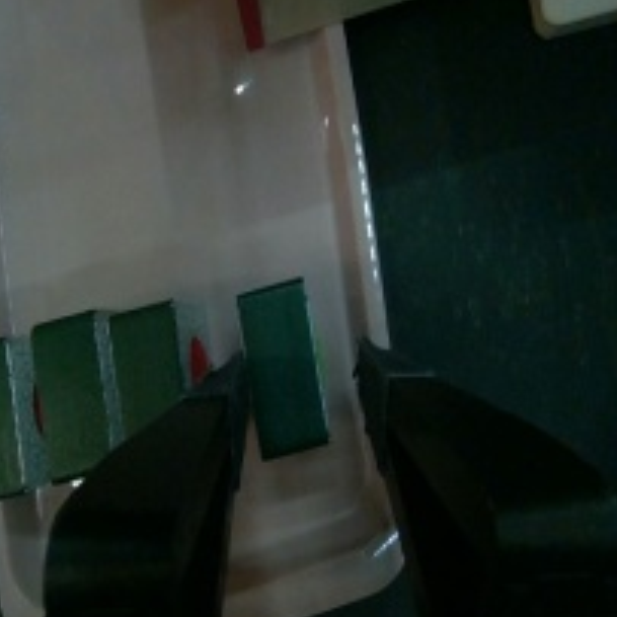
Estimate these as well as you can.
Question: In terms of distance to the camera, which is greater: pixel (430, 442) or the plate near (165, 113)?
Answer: The plate near (165, 113) is more distant.

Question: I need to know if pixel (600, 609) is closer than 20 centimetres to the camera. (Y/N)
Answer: Y.

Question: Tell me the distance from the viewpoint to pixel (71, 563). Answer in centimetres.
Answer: Around 7 centimetres.

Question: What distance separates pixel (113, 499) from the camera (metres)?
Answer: That's 0.07 metres.

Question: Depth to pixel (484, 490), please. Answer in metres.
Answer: Looks like 0.08 metres.

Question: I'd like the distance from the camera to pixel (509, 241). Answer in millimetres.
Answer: It's 163 millimetres away.

